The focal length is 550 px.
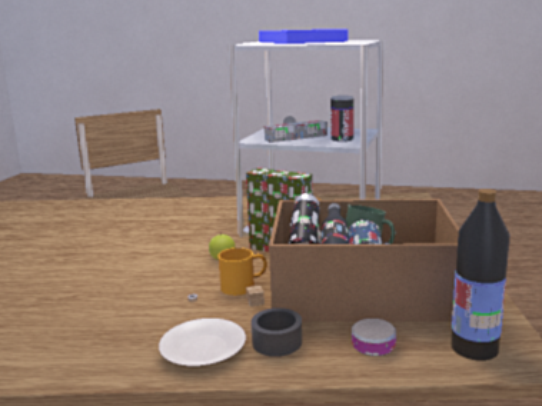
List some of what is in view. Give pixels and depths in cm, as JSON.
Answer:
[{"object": "mug", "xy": [238, 270], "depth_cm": 126.4}, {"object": "tray", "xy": [303, 36], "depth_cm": 144.6}, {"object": "plate", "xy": [202, 342], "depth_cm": 109.4}, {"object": "bottle", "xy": [479, 280], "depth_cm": 94.9}]

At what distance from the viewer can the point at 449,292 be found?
110.9 cm

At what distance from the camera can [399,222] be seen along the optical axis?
1.379 m

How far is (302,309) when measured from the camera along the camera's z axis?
3.770 feet

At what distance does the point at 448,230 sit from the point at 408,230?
15.7 centimetres

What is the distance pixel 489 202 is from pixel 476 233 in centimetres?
5.8

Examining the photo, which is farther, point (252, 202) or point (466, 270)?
point (252, 202)

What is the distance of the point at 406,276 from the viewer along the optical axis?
3.630 feet

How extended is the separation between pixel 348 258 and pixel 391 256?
86 mm

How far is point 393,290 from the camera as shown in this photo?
111.9 cm

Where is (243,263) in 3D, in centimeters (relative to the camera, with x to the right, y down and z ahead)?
(-6.0, 14.1, 126.4)

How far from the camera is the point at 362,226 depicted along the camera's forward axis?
1.223 m

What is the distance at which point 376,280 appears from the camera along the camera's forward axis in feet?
3.658

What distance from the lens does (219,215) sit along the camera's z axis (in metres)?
1.824

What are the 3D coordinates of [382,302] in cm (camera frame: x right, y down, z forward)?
(23.0, 20.7, 112.9)

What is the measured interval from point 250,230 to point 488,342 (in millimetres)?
721

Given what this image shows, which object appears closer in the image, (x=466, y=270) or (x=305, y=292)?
(x=466, y=270)
